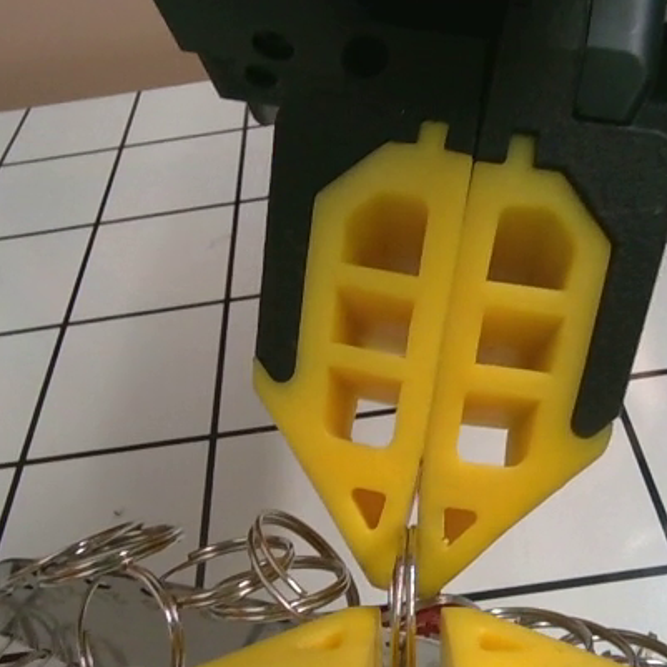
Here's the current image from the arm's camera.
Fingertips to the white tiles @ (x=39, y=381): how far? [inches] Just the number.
13.6
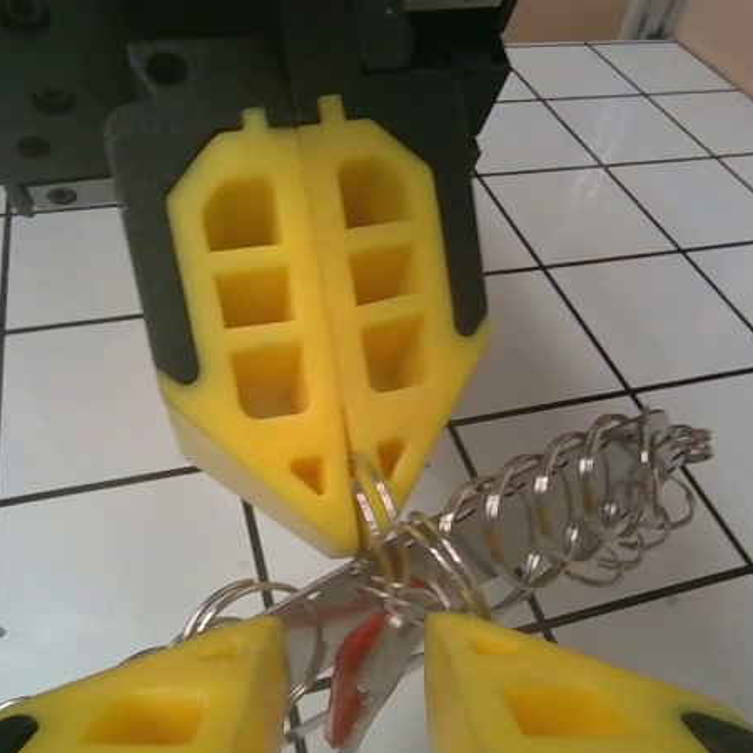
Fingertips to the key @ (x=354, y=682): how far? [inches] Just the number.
0.9
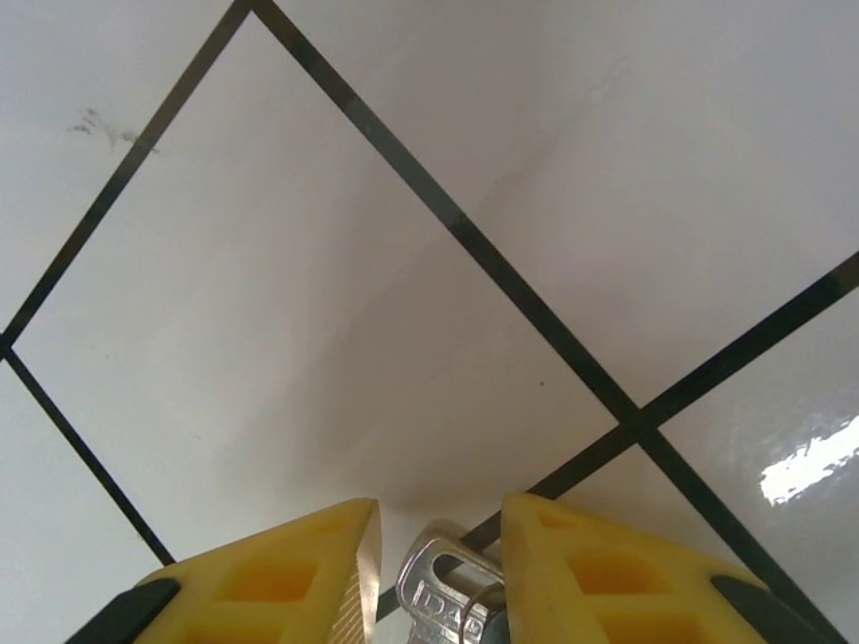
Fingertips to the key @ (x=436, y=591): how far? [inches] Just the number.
0.7
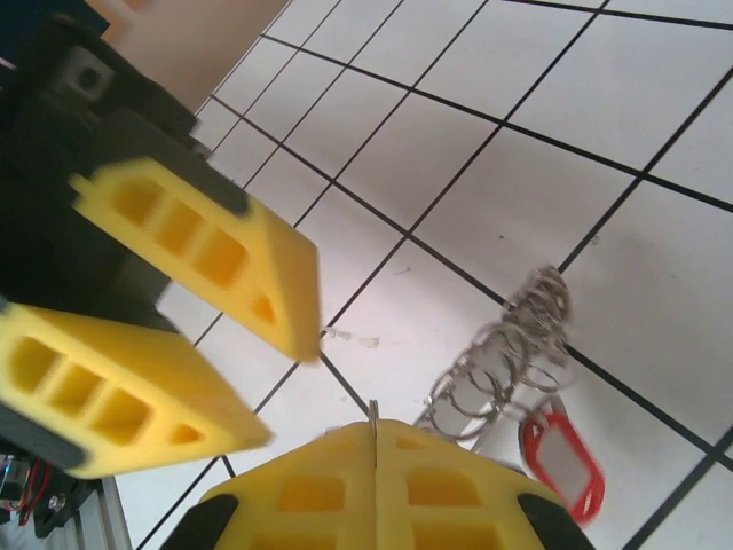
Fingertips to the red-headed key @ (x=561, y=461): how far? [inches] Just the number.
6.0
